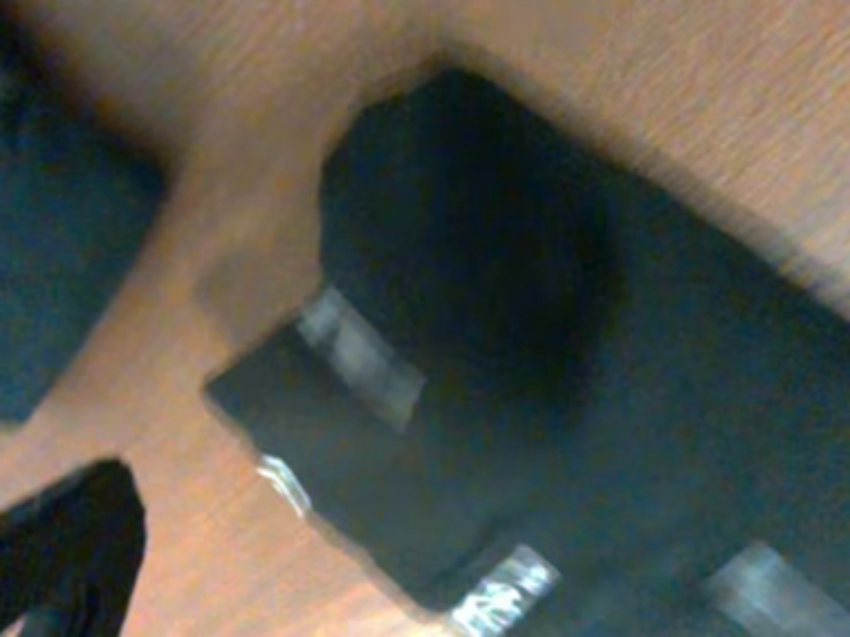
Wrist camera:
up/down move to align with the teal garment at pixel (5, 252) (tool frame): Down: 33 mm
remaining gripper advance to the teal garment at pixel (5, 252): 137 mm
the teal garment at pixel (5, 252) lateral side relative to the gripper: Left
